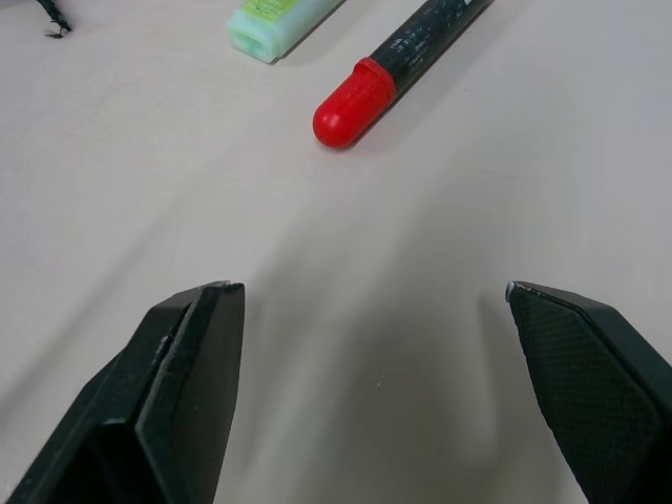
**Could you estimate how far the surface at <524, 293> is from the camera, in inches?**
3.7 in.

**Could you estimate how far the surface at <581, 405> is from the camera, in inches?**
2.8 in.

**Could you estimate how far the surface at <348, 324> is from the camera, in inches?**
4.4 in.

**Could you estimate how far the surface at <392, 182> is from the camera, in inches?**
5.2 in.

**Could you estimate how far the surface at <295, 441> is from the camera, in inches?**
3.9 in.

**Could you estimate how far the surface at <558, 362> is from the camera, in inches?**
3.1 in.

